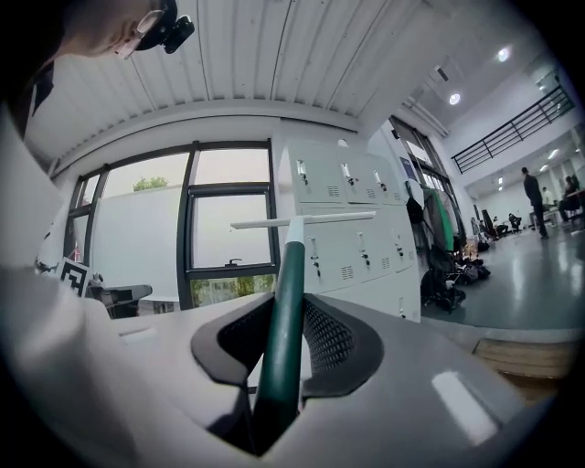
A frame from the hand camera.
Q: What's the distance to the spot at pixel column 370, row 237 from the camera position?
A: ~0.74 meters
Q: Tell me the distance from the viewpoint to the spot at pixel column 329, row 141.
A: ~1.48 meters
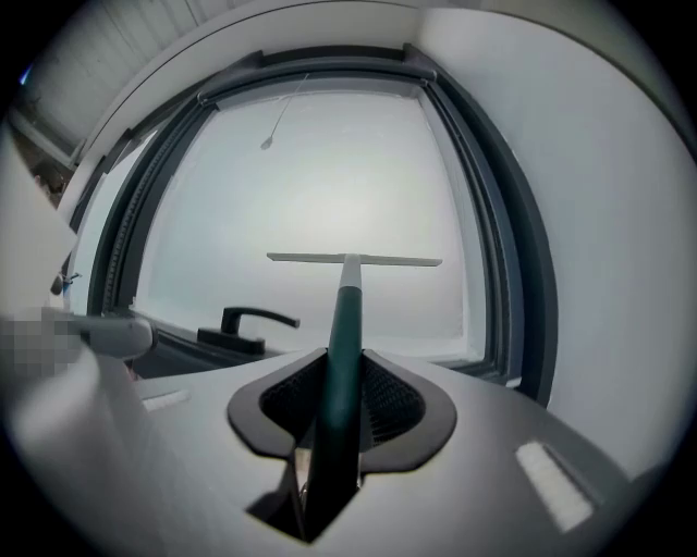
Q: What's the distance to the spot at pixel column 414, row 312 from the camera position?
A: ~0.24 meters
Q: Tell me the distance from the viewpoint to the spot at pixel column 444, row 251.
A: ~0.26 meters
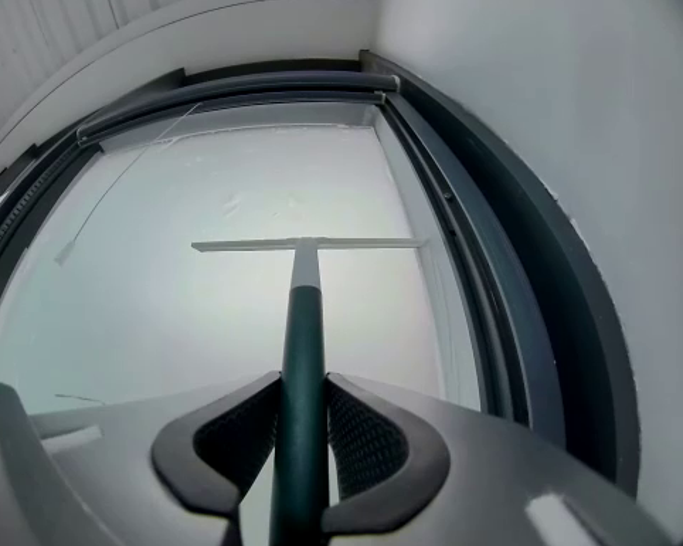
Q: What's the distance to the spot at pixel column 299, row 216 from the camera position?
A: ~0.26 meters
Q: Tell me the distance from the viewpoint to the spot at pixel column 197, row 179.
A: ~0.29 meters
